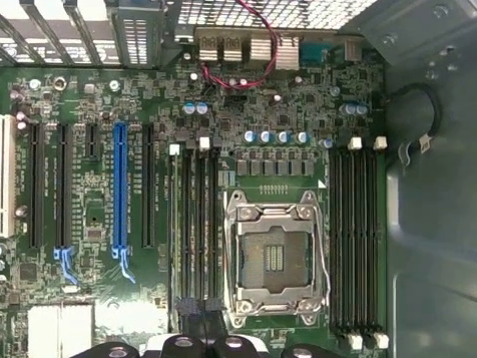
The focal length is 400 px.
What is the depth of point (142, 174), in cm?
29.0
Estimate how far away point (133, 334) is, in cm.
29.3
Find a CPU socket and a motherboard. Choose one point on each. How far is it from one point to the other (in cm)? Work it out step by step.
CPU socket: pixel (276, 275), depth ~ 30.0 cm
Motherboard: pixel (128, 194), depth ~ 29.6 cm
Gap across the image ~ 12.8 cm
Depth gap = 30.0 - 29.6 = 0.4 cm
Straight-line distance = sqrt(gap across the image**2 + depth gap**2) = sqrt(12.8**2 + 0.4**2) = 12.8 cm
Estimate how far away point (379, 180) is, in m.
0.31
